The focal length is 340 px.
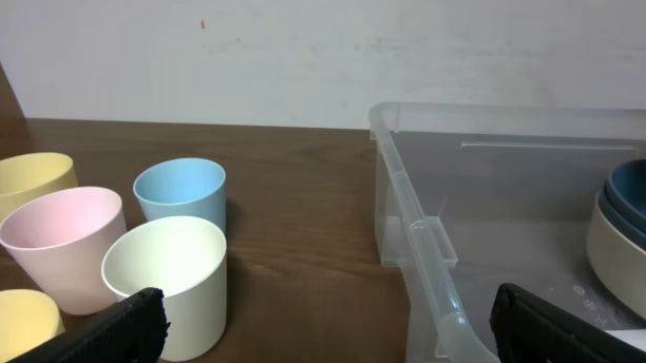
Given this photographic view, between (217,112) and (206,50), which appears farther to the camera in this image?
(217,112)

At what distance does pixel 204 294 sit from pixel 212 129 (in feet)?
1.41

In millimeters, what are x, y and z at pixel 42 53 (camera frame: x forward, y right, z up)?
(547, -452, 207)

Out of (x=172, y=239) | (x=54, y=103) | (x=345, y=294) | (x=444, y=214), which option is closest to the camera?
(x=172, y=239)

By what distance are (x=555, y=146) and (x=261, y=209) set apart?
320 millimetres

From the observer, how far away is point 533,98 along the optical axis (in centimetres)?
55.6

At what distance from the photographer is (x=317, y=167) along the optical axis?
1.625ft

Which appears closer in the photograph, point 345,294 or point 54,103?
point 345,294

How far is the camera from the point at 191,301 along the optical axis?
210 mm

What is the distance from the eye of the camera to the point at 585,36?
50.3 centimetres

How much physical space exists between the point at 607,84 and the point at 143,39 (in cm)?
73.4

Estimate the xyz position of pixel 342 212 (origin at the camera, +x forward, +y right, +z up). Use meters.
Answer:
(0.406, 0.023, -0.037)

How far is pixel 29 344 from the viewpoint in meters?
0.21

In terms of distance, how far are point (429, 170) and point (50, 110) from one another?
2.141ft

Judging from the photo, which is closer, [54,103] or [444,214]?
[444,214]

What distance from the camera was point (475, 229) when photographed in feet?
1.25

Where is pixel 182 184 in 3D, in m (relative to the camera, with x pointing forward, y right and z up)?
(0.333, -0.137, -0.003)

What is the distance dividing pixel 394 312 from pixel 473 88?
16.27 inches

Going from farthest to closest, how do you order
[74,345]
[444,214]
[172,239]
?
[444,214] > [172,239] > [74,345]

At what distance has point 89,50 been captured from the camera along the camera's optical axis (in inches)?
21.29

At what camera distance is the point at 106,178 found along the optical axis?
45.1 cm

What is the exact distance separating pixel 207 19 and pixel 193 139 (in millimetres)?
185

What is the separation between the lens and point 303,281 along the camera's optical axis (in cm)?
31.5
